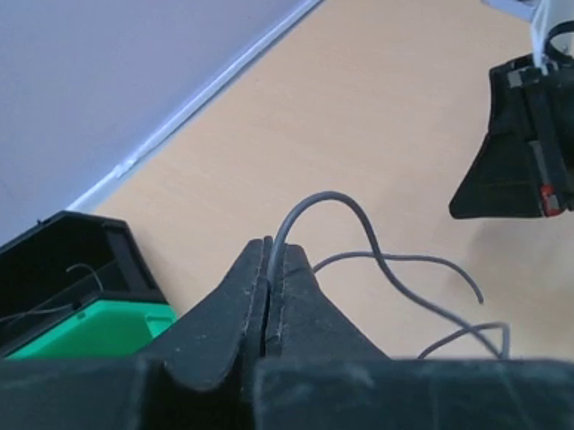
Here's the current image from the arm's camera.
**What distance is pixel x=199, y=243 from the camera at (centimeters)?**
56.4

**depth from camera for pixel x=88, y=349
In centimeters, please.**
45.6

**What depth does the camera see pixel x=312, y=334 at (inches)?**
3.4

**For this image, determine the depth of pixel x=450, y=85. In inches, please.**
24.5

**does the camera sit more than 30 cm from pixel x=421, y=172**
yes

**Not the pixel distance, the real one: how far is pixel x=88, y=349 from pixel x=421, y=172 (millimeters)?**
332

